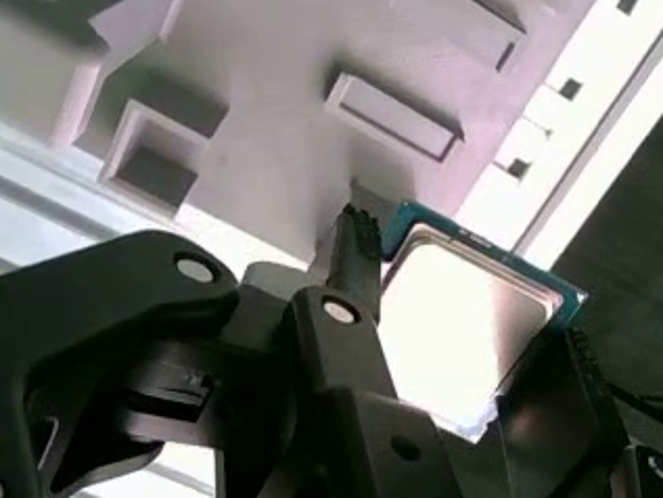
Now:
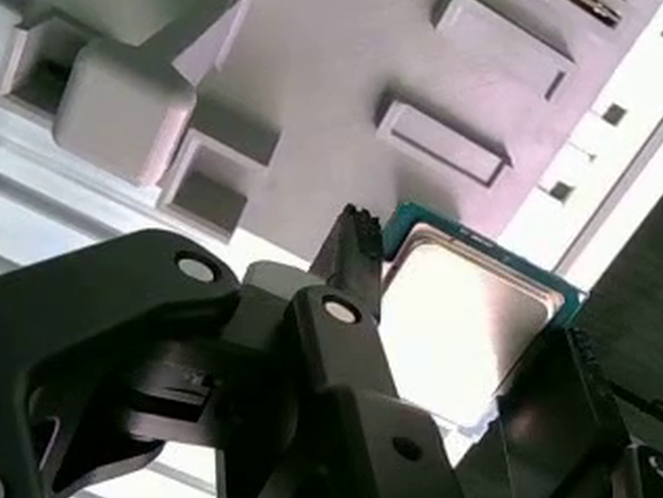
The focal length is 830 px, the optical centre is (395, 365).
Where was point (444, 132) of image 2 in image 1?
[394, 106]
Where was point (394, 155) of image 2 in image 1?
[344, 130]
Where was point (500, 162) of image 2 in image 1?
[453, 136]
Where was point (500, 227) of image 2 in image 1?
[457, 204]
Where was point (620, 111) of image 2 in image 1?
[575, 86]
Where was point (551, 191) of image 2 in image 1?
[507, 168]
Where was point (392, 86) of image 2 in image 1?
[340, 59]
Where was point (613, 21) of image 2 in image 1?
out of view
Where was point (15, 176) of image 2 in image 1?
out of view
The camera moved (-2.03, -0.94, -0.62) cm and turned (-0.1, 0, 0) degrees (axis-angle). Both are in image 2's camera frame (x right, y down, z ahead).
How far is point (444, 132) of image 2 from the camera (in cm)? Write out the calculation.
Match in image 1: (394, 106)
Lens distortion: small
With the camera's turn undone = (394, 106) rotated by (0.1, 0, 0) degrees = (394, 104)
Parallax in x = 394 − 444 = -50 px
Pixels from centre = 394 − 395 = -1 px
Depth = (focal length × move right − pixels from centre × move ahead) ÷ parallax = (830 × (-2.03) − (-1) × (-0.62)) ÷ (-50) = (-1684.9 − 0.62) ÷ (-50) = -1685.52 ÷ (-50) = 33.7 cm
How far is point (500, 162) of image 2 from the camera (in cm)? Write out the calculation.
Match in image 1: (453, 136)
Lens distortion: small
With the camera's turn undone = (453, 136) rotated by (0.1, 0, 0) degrees = (453, 134)
Parallax in x = 453 − 500 = -47 px
Pixels from centre = 453 − 395 = 58 px
Depth = (focal length × move right − pixels from centre × move ahead) ÷ parallax = (830 × (-2.03) − 58 × (-0.62)) ÷ (-47) = (-1684.9 − (-35.96)) ÷ (-47) = -1648.94 ÷ (-47) = 35.1 cm
